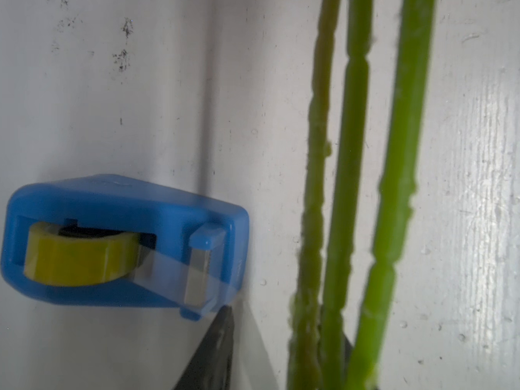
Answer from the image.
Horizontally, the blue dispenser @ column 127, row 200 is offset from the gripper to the left.
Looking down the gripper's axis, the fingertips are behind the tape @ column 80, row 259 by 2.1 centimetres.
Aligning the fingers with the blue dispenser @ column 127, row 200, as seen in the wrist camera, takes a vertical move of 1.6 centimetres up.
